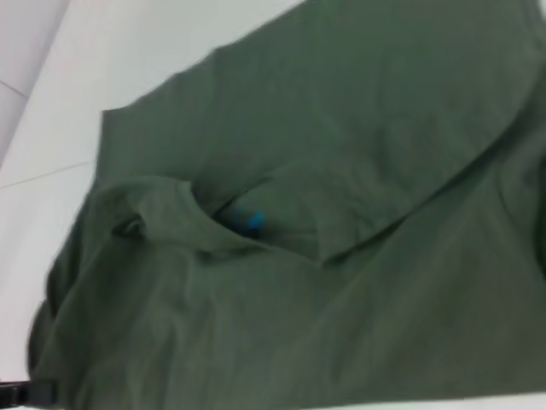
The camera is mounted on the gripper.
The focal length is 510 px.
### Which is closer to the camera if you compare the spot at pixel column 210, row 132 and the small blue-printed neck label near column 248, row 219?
That would be the small blue-printed neck label near column 248, row 219.

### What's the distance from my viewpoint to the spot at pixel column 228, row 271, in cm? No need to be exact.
About 44 centimetres.

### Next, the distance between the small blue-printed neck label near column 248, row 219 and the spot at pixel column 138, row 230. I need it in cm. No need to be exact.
roughly 14 centimetres

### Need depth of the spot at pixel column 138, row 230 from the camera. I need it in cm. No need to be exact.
Maybe 53 centimetres.

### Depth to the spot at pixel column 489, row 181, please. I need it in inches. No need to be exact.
Somewhere near 13 inches.

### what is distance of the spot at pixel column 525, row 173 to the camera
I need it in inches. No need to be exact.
The spot at pixel column 525, row 173 sits about 12 inches away.

